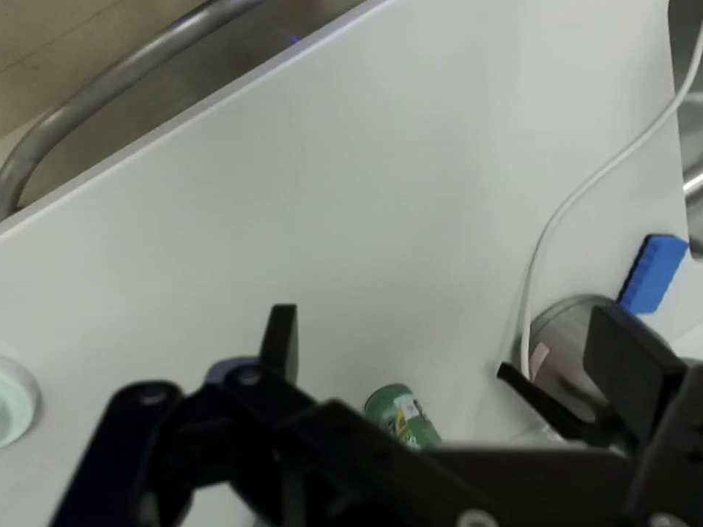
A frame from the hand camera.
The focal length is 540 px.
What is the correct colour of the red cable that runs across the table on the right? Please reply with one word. White
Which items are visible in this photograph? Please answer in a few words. White table, black gripper, cylindrical items, cable, metal tubing, blue block-like object.
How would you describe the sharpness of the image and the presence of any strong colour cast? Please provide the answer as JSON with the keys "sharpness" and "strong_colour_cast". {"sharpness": "slightly soft", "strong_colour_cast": false}
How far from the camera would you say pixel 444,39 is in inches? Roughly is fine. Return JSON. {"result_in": 18}
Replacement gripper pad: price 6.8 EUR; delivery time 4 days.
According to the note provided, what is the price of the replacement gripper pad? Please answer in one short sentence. The replacement gripper pad costs 6.8 EUR.
